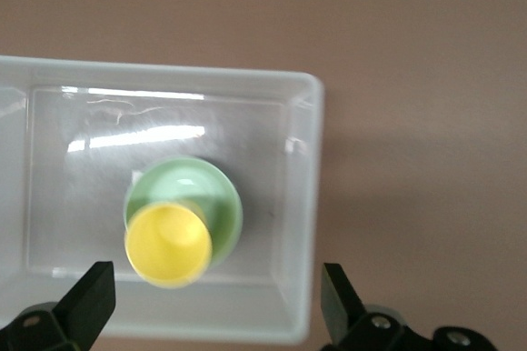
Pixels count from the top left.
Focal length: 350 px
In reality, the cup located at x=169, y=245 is 7.4 cm wide.
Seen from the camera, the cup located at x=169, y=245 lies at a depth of 32.4 cm.
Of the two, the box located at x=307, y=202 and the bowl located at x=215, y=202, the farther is the bowl.
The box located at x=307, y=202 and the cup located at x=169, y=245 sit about 13.2 cm from each other.
